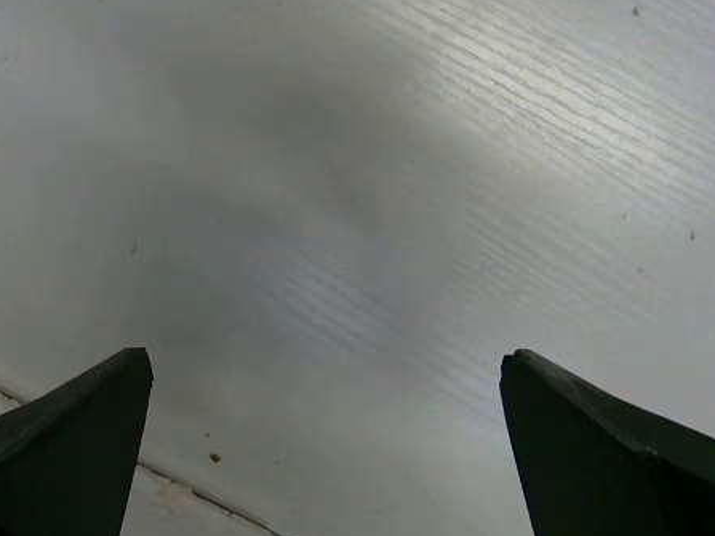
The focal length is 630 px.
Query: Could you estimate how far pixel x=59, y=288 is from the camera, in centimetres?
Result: approx. 23.5 centimetres
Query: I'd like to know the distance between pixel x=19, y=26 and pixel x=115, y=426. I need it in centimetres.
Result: approx. 15.7 centimetres
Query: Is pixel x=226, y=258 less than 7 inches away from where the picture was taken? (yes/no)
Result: no
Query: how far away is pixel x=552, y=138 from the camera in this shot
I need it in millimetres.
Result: approx. 210 millimetres
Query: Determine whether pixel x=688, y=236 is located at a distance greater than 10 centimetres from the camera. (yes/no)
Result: yes
